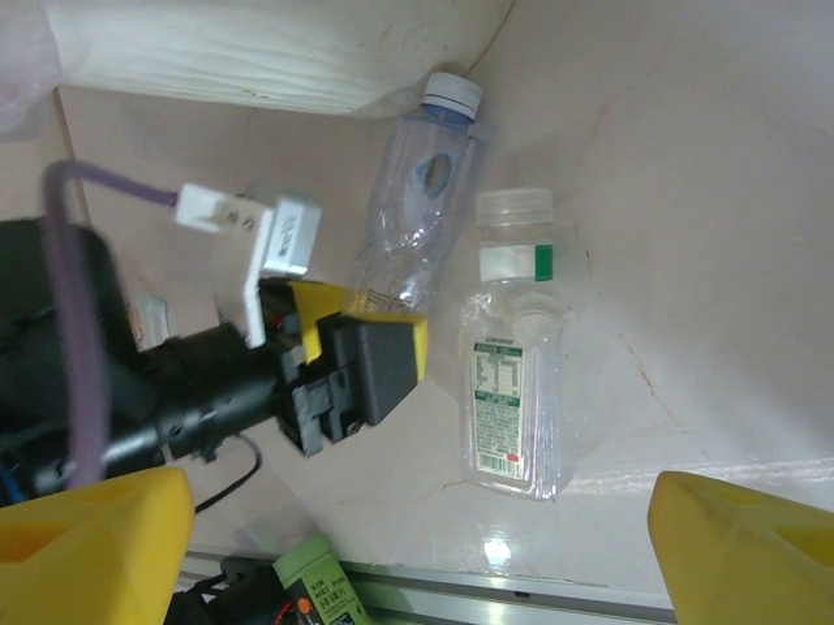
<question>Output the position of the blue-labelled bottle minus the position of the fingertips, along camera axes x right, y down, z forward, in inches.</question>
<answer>(0.1, -3.9, 8.1)</answer>
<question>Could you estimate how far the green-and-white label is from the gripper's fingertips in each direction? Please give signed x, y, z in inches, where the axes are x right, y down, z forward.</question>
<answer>(1.6, -0.4, 6.7)</answer>
